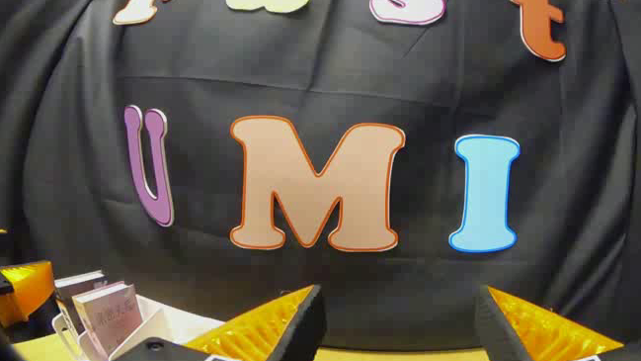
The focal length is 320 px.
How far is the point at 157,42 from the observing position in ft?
2.280

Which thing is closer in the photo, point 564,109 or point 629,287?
point 629,287

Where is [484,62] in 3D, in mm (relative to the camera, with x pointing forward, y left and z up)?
(643, -388, 329)

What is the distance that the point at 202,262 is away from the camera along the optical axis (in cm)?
73.1

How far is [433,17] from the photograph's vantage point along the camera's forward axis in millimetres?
657

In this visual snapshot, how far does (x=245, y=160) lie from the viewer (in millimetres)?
668

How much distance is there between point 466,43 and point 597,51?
506 mm

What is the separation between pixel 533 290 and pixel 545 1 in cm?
99.0

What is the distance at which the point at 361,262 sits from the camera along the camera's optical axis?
65.0 centimetres

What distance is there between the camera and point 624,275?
0.473 m

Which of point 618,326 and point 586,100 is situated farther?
point 586,100

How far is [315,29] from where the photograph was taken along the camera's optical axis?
660 millimetres

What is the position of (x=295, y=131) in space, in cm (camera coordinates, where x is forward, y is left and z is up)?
(65.3, 5.4, 11.4)

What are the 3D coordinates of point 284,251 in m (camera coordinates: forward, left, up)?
(0.676, 0.084, -0.175)

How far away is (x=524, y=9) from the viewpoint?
0.653 meters

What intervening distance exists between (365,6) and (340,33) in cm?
11.2

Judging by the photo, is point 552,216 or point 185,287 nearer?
point 552,216

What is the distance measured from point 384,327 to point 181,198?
1.911ft

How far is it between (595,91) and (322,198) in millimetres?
824

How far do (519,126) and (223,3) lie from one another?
0.837 metres

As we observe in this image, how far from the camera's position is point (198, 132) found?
0.683 metres
